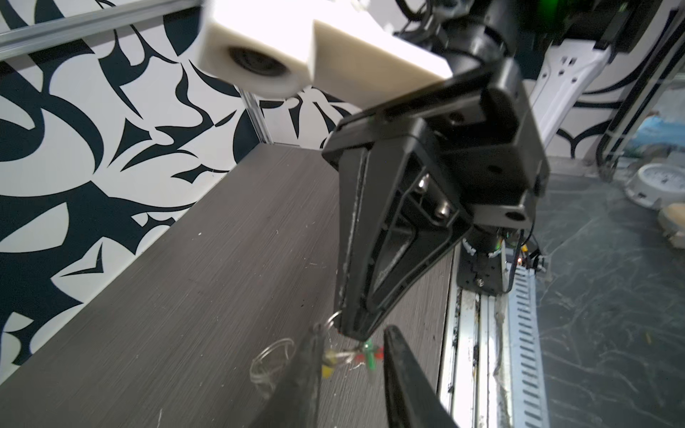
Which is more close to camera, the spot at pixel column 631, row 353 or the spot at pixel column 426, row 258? The spot at pixel column 426, row 258
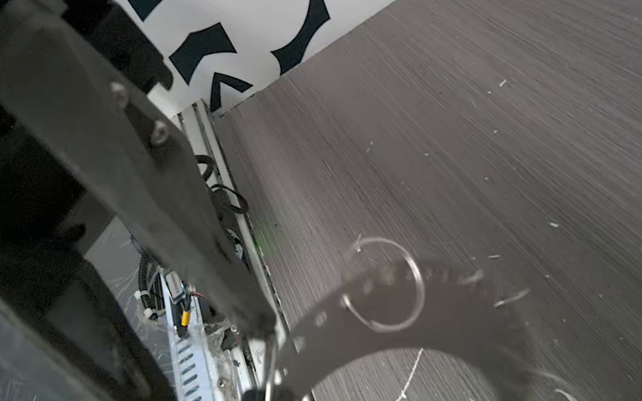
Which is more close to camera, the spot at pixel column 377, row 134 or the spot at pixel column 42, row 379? The spot at pixel column 42, row 379
